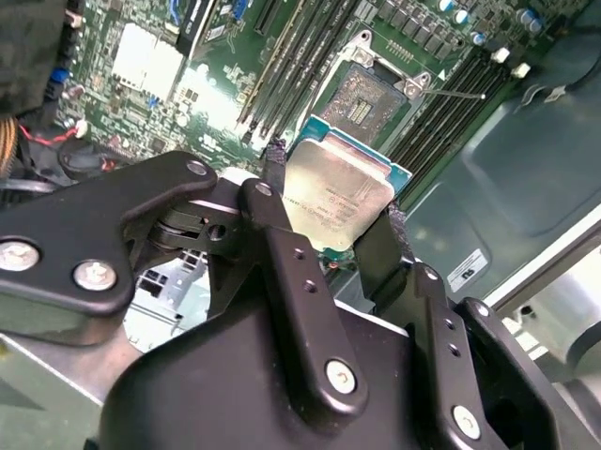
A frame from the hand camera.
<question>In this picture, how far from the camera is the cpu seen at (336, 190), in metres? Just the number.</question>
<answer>0.143</answer>
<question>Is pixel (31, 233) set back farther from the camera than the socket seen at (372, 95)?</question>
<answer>Nope.</answer>
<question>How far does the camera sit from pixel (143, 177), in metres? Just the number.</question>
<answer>0.088</answer>
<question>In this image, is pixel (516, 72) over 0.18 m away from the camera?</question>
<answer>Yep.</answer>
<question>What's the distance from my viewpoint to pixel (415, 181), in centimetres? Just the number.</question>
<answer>32.5</answer>
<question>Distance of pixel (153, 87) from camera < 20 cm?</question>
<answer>Nope.</answer>
